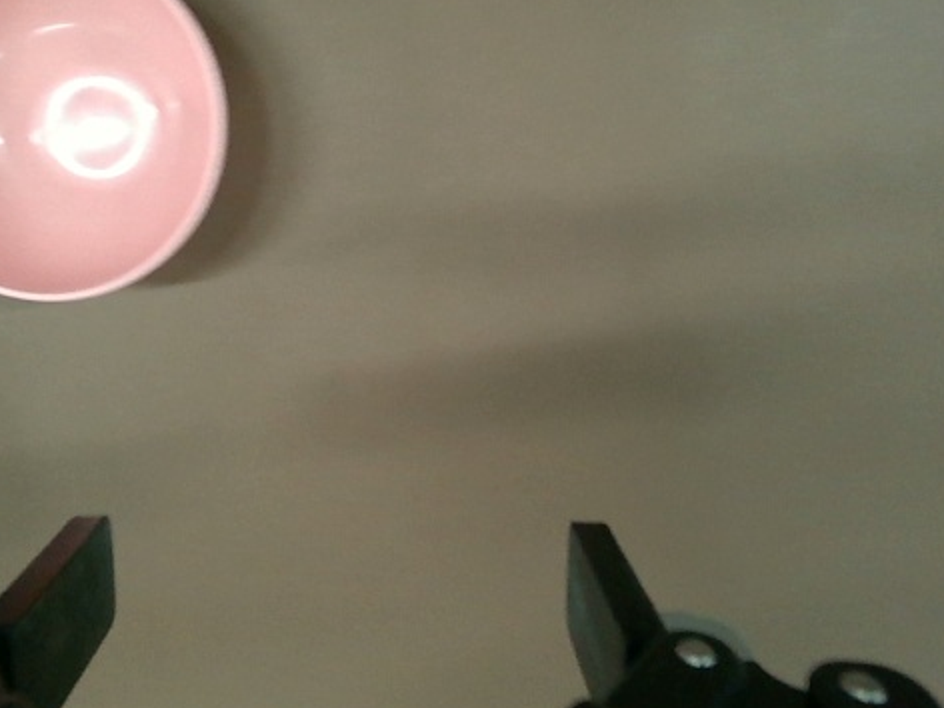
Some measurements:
Gripper-to-pink plate at pixel <41, 95> alignment offset, please.
Answer:
left 140 millimetres, then up 110 millimetres
Approach-axis distance from fingertips to the pink plate at pixel <41, 95>, please.
Answer:
179 millimetres
